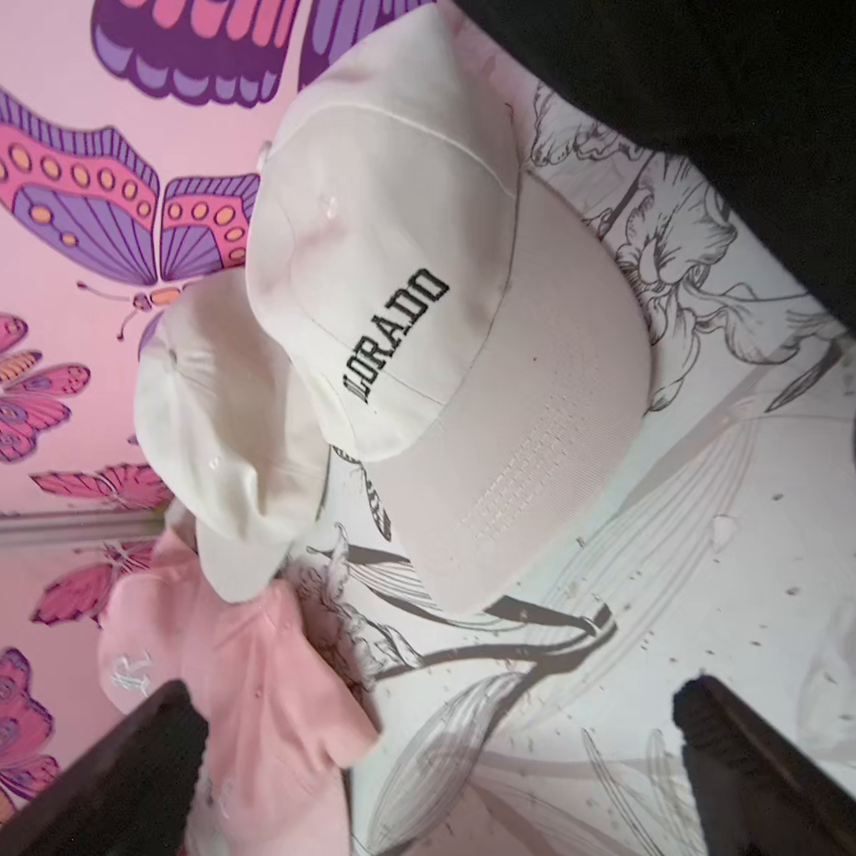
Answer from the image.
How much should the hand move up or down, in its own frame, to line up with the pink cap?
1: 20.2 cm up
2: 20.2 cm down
2
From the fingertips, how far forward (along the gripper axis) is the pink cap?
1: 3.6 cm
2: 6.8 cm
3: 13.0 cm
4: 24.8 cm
3
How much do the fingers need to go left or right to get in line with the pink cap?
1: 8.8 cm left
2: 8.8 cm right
1
